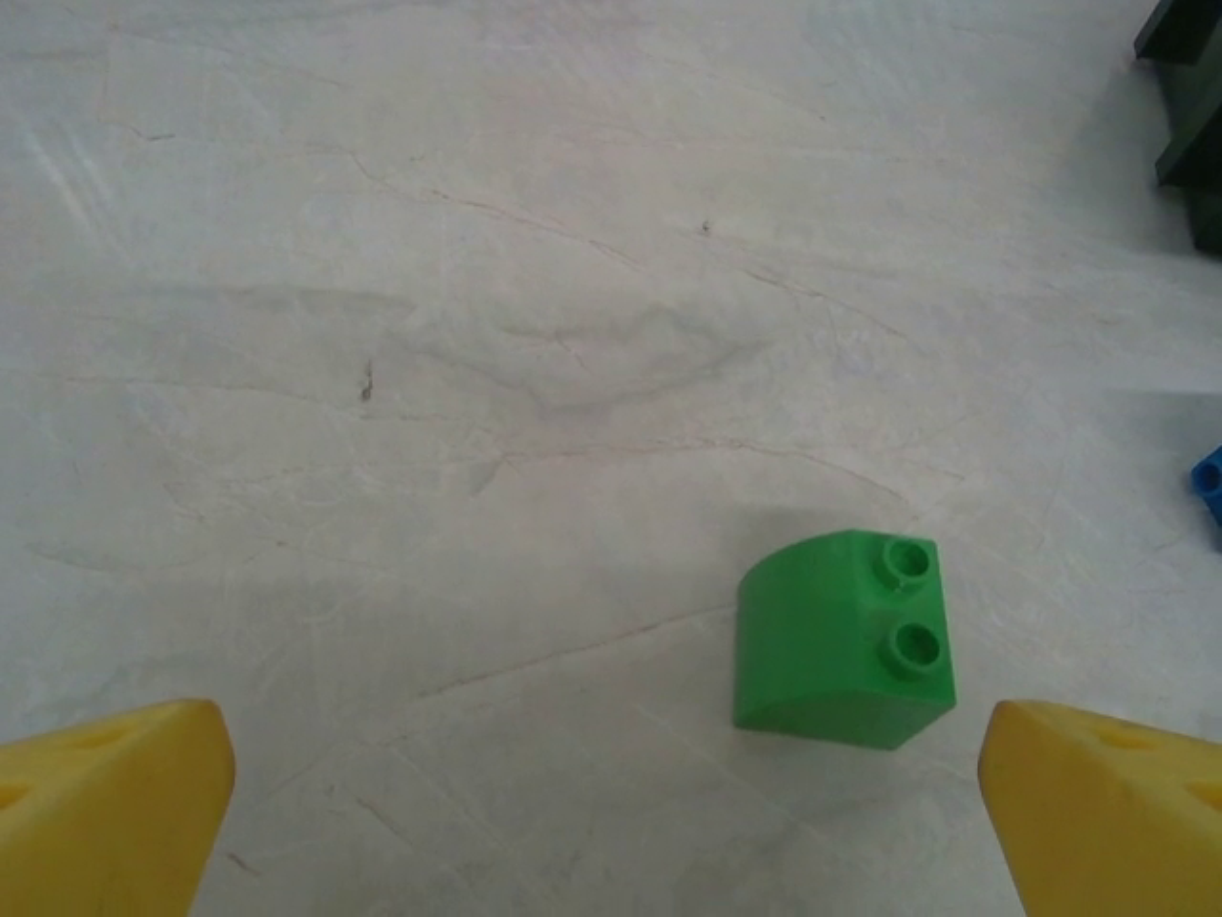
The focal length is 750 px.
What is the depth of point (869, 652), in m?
0.126
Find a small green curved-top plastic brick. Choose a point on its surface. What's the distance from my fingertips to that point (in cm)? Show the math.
Where the fingertips would meet: pixel (606, 744), depth ≈ 9.3 cm
Small green curved-top plastic brick: pixel (842, 654), depth ≈ 12.8 cm
Forward = object depth − fingertip depth = 12.8 − 9.3 = 3.5 cm
Right of the fingertips ≈ 4.1 cm
Down from the fingertips ≈ -0.2 cm
Straight-line distance = √(forward² + right² + down²) = √(3.5² + 4.1² + (-0.2)²) = 5.4 cm
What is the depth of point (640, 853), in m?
0.133
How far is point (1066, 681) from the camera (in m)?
0.154
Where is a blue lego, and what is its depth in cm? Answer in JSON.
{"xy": [1207, 476], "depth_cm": 18.0}
